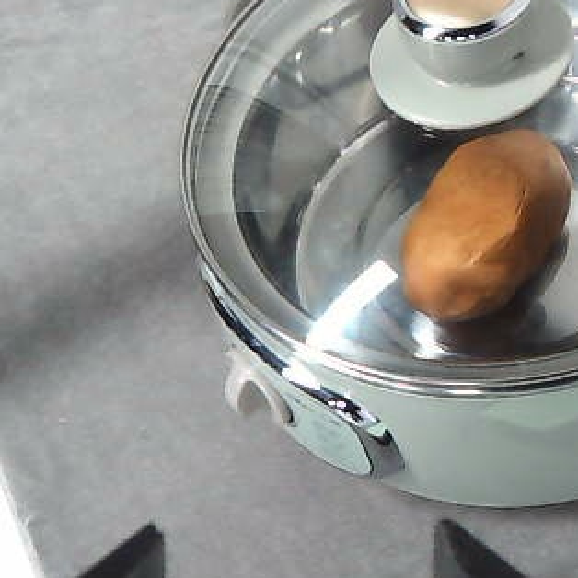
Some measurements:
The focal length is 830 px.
Operator: Would it be wrong to say the potato is in the left half of the picture?
Robot: yes
Operator: Sorting detections by x ascending, would the potato come before or after an object sitting exactly at the image centre?
Robot: after
